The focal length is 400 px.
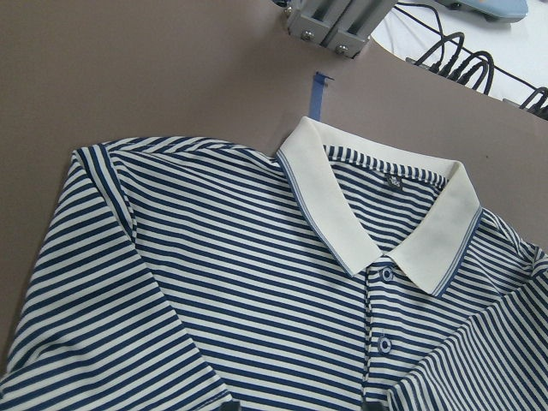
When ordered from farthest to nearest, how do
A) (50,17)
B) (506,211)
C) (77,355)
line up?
1. (506,211)
2. (50,17)
3. (77,355)

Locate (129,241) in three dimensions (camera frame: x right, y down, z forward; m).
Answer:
(-0.081, 0.019, 0.224)

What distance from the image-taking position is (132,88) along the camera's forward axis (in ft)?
0.882

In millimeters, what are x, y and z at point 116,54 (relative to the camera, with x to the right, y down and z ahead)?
(-108, -105, 272)

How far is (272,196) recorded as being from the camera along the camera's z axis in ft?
0.908

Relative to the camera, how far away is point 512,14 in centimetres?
67.5

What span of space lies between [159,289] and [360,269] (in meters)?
0.134

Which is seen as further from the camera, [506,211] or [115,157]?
[506,211]

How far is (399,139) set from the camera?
0.349 m

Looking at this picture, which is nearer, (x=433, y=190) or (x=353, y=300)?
(x=353, y=300)

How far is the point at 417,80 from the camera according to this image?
0.384 meters

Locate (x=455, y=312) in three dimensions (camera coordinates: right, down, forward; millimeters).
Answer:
(138, 80, 305)

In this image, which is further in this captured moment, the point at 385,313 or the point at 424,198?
the point at 424,198

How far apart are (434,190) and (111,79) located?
10.25 inches

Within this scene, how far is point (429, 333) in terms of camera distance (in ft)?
0.948

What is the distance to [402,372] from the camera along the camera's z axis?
0.873 ft

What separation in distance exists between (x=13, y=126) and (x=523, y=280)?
1.311 ft

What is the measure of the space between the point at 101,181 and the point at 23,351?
0.309ft

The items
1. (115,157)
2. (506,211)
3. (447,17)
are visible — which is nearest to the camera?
(115,157)

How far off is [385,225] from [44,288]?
230 mm

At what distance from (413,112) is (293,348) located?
24.3 cm

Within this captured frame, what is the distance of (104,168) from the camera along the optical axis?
23.0cm

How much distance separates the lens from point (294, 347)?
245mm
